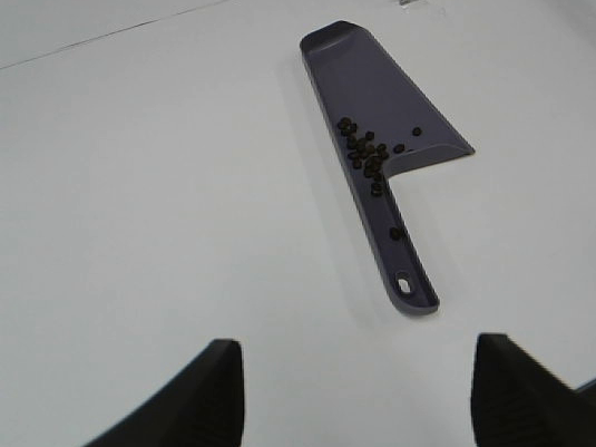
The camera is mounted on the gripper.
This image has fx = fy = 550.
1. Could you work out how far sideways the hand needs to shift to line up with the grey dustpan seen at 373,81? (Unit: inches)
1.0 inches right to line up with the grey dustpan seen at 373,81.
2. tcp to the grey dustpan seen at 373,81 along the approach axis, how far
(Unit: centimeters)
That'd be 44.1 centimeters.
